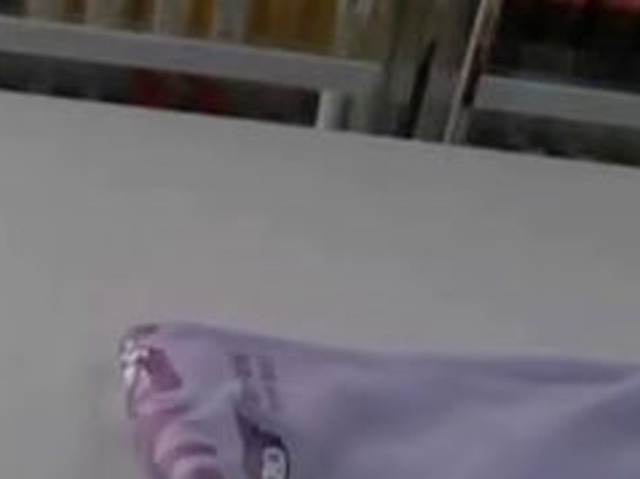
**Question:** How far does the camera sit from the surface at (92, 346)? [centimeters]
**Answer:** It's roughly 30.1 centimeters from the lens.

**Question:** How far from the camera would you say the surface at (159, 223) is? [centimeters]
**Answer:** The depth is 40.2 centimeters.

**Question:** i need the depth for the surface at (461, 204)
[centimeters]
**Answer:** 50.0 centimeters or so.

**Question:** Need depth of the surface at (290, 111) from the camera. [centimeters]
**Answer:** Around 134.9 centimeters.

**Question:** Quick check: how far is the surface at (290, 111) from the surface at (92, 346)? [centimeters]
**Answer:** They're about 107.2 centimeters apart.

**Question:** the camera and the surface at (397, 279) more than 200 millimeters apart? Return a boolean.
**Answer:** true

